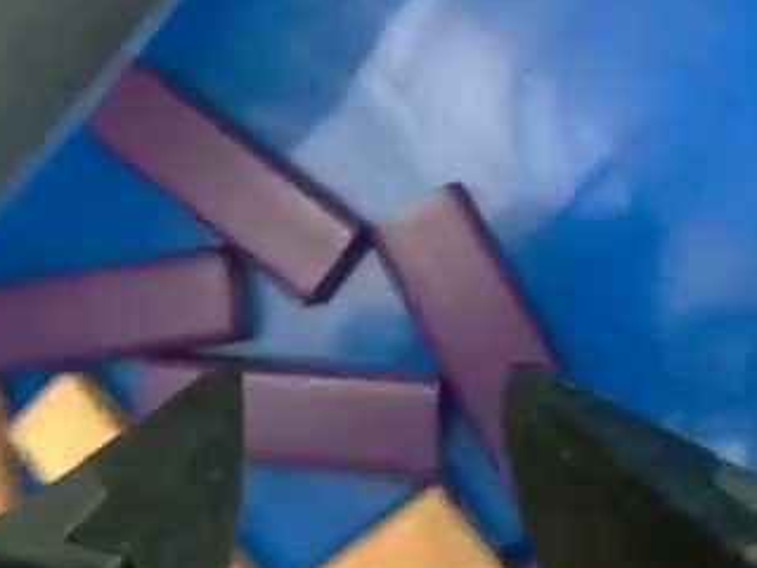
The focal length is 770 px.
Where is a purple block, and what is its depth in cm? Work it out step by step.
Pixel: (254, 199)
Edges: (112, 90), (346, 272)
Span in the image = sqrt((346 - 112)^2 + (272 - 90)^2) = 296 px
Actual span: about 7.6 cm
Depth = focal length * actual span / span in the image = 770 * 7.6 / 296 = 19.8 cm
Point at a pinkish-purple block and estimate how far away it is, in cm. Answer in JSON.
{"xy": [344, 422], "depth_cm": 18.2}
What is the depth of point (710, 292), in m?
0.171
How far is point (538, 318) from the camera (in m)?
0.180
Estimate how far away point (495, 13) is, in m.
0.181
